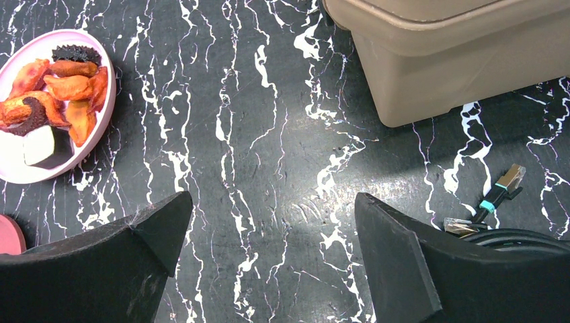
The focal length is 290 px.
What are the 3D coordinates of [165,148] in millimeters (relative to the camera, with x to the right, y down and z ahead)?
(-134, -18, 324)

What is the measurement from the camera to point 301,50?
1.013 ft

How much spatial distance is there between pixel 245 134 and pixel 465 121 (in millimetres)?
205

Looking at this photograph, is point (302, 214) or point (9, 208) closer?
point (302, 214)

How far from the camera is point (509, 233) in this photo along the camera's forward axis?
8.11 inches

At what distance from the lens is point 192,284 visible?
281mm

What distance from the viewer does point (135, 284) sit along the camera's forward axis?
9.4 centimetres

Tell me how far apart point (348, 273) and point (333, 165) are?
9.6 cm

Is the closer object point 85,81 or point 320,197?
point 320,197

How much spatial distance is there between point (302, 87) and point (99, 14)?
1.059 feet

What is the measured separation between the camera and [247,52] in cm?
32.5

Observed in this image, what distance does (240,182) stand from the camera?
29.2 cm

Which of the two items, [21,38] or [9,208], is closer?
[9,208]

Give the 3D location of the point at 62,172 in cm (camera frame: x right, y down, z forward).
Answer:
(-25.3, 0.9, 32.7)

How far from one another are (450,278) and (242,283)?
235 mm

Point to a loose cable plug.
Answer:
(499, 195)

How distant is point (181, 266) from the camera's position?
28.8 cm

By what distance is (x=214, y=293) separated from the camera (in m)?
0.274
